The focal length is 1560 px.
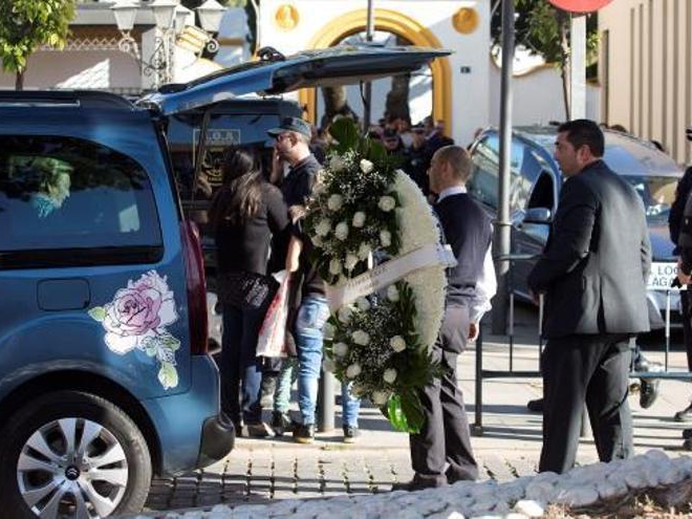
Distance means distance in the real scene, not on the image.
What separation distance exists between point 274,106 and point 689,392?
4898mm

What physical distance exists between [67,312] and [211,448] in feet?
3.00

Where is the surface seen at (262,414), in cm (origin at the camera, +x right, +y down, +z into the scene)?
(-53, 100, 1000)

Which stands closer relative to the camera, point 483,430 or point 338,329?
point 338,329

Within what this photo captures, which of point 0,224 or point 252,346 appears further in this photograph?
point 252,346

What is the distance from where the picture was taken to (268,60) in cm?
829

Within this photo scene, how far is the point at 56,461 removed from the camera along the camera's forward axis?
698cm

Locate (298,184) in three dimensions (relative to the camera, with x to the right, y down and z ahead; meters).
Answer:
(-0.29, -0.45, 9.37)

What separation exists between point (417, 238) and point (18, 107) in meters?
1.91

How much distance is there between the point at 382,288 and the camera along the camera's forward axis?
22.3ft

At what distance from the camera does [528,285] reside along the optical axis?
7.28 m

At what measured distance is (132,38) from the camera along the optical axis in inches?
974

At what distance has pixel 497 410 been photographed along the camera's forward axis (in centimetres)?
1042

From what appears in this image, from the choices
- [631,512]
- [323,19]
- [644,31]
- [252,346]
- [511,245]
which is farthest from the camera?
[323,19]

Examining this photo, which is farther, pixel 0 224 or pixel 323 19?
pixel 323 19

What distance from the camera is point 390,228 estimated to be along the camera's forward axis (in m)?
6.75

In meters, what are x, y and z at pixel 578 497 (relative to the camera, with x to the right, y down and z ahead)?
(0.84, 0.86, 5.64)

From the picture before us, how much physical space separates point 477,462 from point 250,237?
6.41ft

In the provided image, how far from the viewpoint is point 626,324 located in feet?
23.3

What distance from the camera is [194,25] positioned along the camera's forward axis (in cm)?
2998

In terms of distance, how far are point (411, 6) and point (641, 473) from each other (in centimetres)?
3436

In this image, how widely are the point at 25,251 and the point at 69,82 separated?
66.9 ft

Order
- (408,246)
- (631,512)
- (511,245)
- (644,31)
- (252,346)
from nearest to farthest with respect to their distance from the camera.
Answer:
(631,512)
(408,246)
(252,346)
(511,245)
(644,31)
